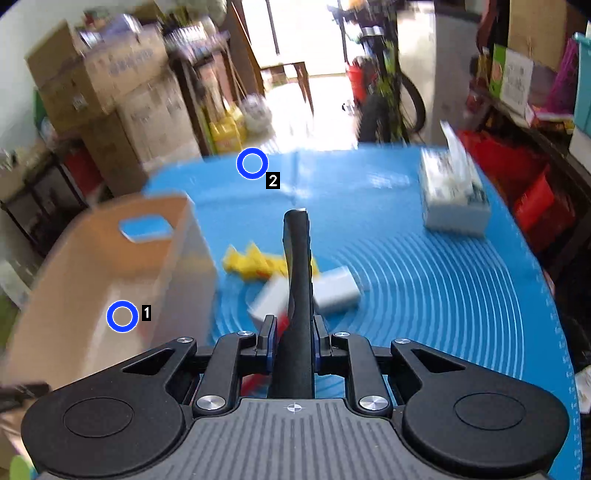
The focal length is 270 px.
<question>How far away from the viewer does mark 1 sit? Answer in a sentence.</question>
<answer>That's 309 mm.</answer>
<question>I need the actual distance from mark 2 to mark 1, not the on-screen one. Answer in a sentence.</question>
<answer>The distance is about 355 mm.</answer>
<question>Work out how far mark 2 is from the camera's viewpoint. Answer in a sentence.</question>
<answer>Mark 2 sits about 502 mm away.</answer>
